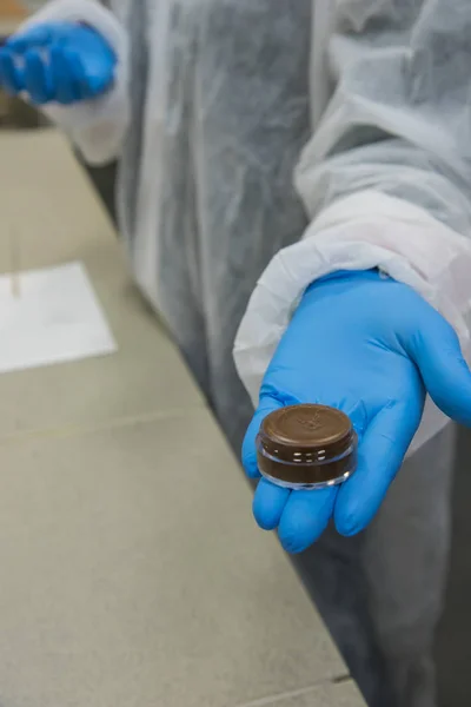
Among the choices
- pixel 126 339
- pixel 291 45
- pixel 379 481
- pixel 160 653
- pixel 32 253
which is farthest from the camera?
pixel 32 253

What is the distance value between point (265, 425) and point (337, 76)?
40 cm

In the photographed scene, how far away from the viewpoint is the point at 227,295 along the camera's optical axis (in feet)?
2.78

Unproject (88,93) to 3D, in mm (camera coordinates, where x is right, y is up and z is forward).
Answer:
(-167, 296, 912)

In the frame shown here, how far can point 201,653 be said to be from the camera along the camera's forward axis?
1.89 ft

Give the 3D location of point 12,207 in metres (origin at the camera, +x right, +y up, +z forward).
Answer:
(-0.36, 0.24, 1.30)

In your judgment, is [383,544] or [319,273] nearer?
[319,273]

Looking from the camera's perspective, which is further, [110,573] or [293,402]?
[110,573]

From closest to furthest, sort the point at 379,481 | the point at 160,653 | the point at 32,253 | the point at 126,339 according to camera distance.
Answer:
1. the point at 379,481
2. the point at 160,653
3. the point at 126,339
4. the point at 32,253

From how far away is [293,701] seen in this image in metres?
0.54

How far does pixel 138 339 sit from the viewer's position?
37.4 inches

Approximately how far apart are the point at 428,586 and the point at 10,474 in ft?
1.59

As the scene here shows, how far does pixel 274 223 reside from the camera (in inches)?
32.8

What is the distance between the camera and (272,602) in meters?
0.61

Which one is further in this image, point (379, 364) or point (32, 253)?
point (32, 253)

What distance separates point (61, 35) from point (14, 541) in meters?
0.58

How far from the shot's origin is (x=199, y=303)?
0.94 meters

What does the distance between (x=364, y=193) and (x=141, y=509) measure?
0.33 m

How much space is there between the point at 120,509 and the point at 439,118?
16.6 inches

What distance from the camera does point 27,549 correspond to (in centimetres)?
67

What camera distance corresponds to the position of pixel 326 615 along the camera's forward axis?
0.94m

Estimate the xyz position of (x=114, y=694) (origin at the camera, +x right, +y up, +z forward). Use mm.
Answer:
(-82, -233, 546)

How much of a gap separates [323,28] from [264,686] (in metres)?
0.55
